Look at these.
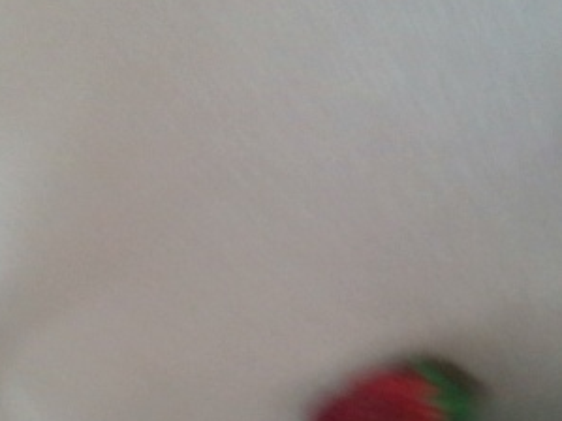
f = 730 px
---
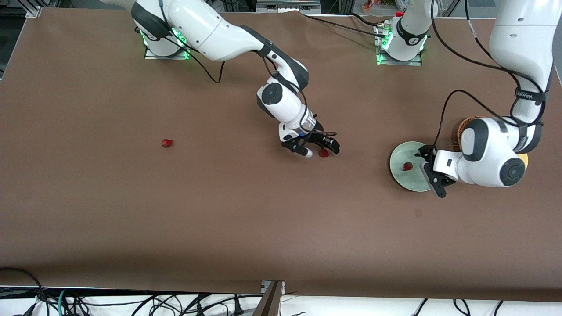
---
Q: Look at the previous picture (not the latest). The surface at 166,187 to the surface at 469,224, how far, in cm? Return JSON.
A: {"value_cm": 9.6}
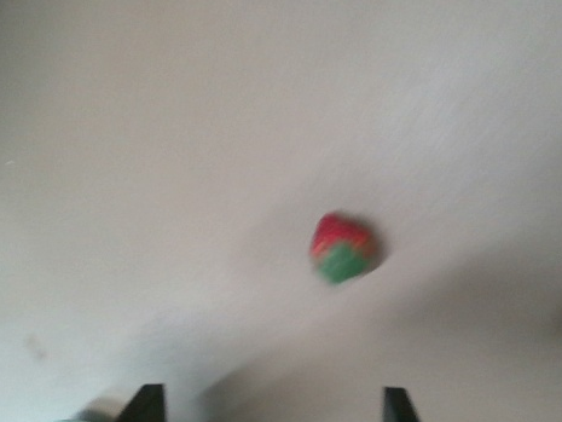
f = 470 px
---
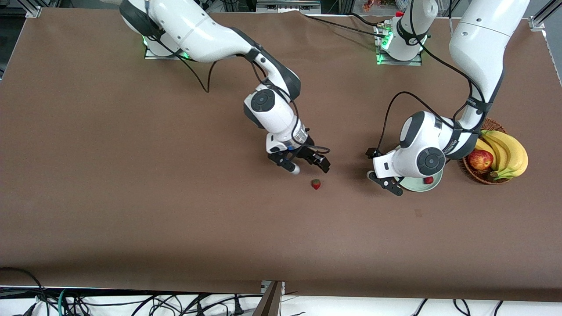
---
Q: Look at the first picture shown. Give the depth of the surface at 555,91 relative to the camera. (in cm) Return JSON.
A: {"value_cm": 16.2}
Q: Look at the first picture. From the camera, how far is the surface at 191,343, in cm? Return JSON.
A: {"value_cm": 23.9}
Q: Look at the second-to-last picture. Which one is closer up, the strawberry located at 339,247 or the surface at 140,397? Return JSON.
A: {"value": "surface at 140,397"}
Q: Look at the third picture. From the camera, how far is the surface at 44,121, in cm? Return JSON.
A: {"value_cm": 40.9}
